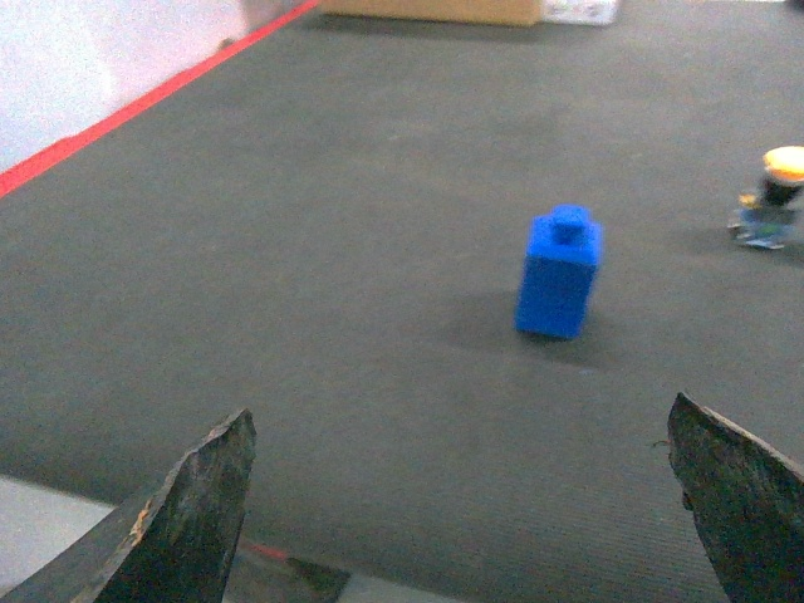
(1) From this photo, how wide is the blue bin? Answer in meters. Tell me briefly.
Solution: Roughly 0.045 meters.
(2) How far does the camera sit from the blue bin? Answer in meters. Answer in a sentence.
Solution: It's roughly 0.329 meters from the lens.
